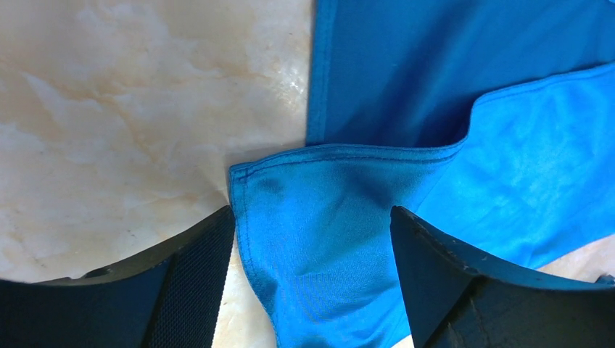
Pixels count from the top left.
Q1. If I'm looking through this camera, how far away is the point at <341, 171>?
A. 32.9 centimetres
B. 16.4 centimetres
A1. B.

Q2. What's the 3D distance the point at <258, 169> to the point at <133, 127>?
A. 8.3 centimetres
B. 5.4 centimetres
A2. B.

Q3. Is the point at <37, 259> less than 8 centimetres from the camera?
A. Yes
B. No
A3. B.

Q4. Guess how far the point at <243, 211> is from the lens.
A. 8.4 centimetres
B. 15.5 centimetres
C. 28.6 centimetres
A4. B.

